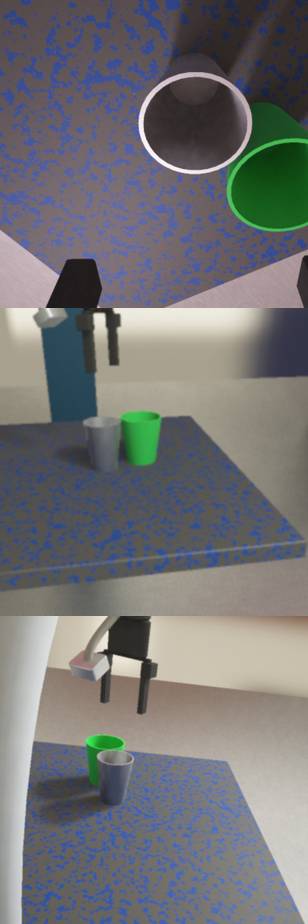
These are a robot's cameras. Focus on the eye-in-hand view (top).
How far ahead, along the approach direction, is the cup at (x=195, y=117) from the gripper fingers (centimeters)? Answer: 17.3
